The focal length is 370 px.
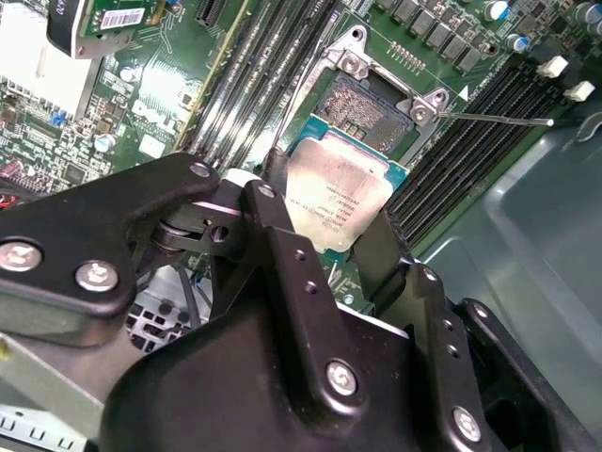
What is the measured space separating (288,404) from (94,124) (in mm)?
216

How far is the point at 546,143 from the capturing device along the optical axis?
0.689 ft

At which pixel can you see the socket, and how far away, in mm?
(372, 101), 203 mm

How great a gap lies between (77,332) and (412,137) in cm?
19.6

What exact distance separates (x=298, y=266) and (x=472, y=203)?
0.616 feet

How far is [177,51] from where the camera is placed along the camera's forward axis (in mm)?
196

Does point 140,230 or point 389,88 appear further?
point 389,88

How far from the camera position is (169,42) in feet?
0.636

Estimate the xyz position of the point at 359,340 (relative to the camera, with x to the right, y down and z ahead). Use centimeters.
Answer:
(1.4, 2.7, 8.5)

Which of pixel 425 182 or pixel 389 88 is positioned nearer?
pixel 389 88

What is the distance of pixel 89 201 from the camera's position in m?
0.078

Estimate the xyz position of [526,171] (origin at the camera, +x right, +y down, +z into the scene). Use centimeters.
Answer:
(13.2, -3.0, 21.5)

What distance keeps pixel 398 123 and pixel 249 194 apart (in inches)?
5.11

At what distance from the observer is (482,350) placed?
107mm

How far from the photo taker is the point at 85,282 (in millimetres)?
61

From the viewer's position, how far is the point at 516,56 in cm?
18.9

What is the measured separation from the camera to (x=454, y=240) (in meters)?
0.237

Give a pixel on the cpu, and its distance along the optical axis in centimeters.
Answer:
(345,197), 15.1 centimeters

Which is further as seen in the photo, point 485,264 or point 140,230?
point 485,264
